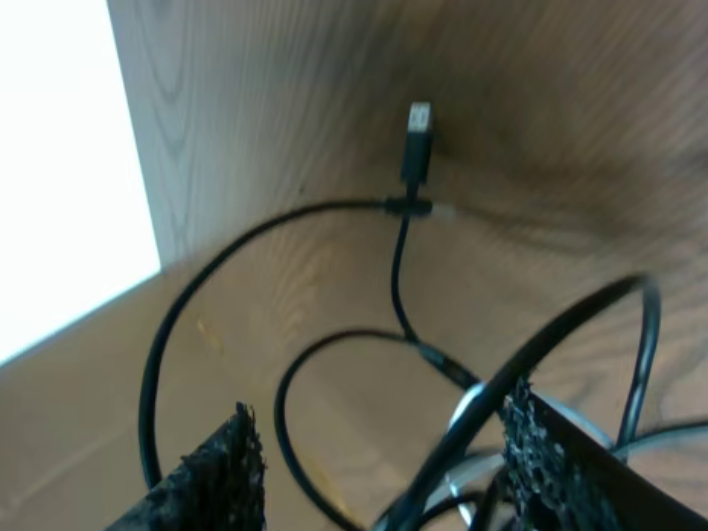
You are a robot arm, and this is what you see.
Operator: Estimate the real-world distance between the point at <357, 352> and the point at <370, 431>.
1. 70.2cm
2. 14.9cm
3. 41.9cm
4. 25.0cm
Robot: 2.
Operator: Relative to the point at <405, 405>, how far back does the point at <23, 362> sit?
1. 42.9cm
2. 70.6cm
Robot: 1.
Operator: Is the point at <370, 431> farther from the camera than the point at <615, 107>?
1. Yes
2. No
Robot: 1.
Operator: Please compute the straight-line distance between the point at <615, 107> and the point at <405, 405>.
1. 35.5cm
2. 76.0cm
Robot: 1.
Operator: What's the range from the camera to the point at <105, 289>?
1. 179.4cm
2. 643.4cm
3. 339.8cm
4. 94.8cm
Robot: 4.
